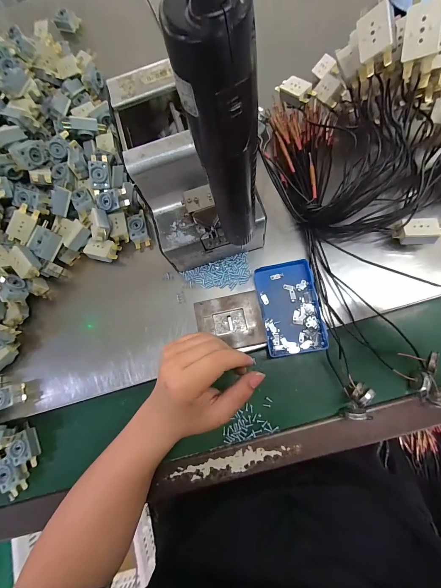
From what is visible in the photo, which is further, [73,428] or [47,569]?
[73,428]

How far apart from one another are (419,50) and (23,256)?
0.477m

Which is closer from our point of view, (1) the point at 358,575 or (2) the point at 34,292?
(1) the point at 358,575

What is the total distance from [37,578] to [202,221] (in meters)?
0.382

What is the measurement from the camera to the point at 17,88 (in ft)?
1.268

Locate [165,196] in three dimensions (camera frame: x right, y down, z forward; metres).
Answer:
(-0.061, -0.108, 0.292)

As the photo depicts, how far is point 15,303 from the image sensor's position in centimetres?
34.8

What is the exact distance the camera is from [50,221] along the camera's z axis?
0.373 metres

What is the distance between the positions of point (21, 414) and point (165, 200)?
1.119 feet

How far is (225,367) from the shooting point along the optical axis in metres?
0.233

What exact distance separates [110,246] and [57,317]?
0.136 meters

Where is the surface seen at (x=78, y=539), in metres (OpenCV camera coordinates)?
(-0.140, 0.243, 0.260)

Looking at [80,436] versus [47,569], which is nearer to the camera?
[47,569]

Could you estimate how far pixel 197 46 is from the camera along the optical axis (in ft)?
0.334

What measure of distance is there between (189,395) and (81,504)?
0.603 feet

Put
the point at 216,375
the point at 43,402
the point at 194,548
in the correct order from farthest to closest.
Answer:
1. the point at 43,402
2. the point at 194,548
3. the point at 216,375

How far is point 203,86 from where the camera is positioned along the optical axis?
113 mm

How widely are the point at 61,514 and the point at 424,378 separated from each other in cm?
43.0

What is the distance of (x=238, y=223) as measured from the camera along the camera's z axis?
0.241 meters

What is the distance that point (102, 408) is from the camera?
0.378 metres

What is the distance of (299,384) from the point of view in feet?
1.112

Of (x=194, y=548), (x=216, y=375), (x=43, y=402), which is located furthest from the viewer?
(x=43, y=402)

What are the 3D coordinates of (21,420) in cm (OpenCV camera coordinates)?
(-27.5, 17.5, 36.4)
